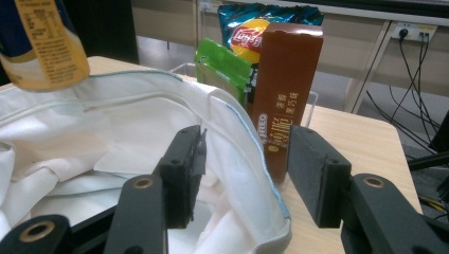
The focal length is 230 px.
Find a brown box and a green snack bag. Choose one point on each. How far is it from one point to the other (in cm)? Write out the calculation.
Brown box: pixel (292, 40), depth: about 20.1 cm
Green snack bag: pixel (223, 69), depth: about 26.3 cm
Gap across the image: about 6.1 cm
Depth gap = 26.3 - 20.1 = 6.2 cm
Distance = sqrt(gap across the image^2 + depth gap^2) = sqrt(6.1^2 + 6.2^2) = 8.7 cm
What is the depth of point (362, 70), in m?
1.413
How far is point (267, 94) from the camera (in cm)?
23.8
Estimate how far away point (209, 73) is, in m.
0.287
